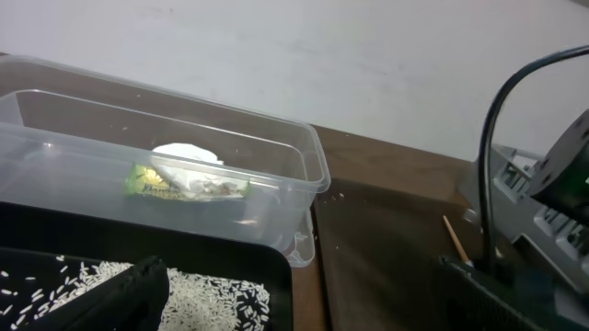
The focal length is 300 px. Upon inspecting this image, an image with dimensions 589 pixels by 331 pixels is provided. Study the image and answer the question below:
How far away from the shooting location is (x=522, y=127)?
0.670m

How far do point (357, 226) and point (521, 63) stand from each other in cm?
51.2

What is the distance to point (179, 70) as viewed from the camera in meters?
0.540

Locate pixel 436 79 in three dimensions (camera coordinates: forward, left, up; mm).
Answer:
(593, -278, 173)

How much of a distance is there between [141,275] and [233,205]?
17.4 cm

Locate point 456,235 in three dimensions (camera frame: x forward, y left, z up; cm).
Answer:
(42.7, -22.8, -10.0)

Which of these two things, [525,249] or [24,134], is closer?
[24,134]

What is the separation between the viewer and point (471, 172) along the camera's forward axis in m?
0.547

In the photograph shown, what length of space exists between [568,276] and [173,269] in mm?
451

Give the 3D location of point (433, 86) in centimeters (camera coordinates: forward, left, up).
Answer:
(60.1, -27.5, 16.0)

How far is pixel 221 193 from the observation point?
0.814 ft

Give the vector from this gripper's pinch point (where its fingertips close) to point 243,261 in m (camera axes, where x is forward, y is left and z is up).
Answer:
(0.164, 0.046, -0.049)

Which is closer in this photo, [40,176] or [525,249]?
[40,176]

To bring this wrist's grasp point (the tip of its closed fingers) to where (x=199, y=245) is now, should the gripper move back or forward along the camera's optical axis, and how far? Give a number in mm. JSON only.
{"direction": "forward", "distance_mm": 154}

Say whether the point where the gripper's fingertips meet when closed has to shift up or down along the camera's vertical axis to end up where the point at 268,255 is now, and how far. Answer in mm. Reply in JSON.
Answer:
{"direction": "down", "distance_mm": 43}

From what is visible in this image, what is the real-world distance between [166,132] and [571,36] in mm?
750

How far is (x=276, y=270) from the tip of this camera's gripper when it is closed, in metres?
0.175

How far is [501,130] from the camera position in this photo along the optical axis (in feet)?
2.197

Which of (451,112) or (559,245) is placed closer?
(559,245)

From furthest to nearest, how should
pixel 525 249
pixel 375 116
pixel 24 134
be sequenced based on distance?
pixel 375 116, pixel 525 249, pixel 24 134

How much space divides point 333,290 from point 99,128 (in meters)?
0.307

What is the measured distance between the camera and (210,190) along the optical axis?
9.68 inches

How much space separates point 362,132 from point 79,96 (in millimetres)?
493

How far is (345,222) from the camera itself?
15.04 inches

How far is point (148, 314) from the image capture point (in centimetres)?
8.7

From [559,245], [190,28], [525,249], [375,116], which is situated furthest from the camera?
[375,116]

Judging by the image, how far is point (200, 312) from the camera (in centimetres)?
23.3
